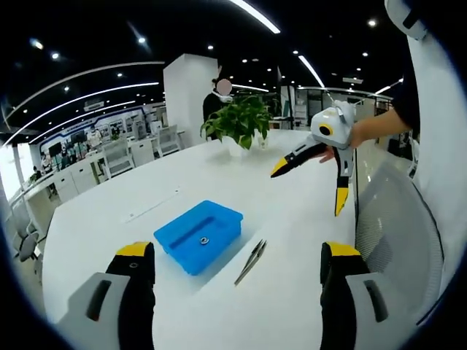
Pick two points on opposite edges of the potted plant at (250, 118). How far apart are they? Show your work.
Actual span: about 33.2 cm
Edges: (219, 139), (269, 106)
Span in the image = sqrt((269 - 219)^2 + (139 - 106)^2) = 60 px
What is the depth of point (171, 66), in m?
2.807
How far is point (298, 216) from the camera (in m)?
0.370
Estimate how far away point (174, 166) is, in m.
0.838
